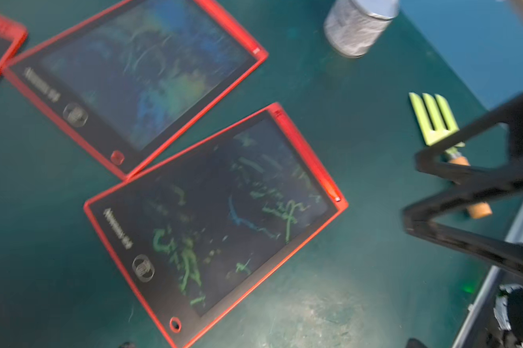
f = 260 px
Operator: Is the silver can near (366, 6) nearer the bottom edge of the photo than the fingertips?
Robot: No
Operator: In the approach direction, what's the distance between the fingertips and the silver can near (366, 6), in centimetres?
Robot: 31.5 centimetres
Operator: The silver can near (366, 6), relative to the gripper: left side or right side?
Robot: Right
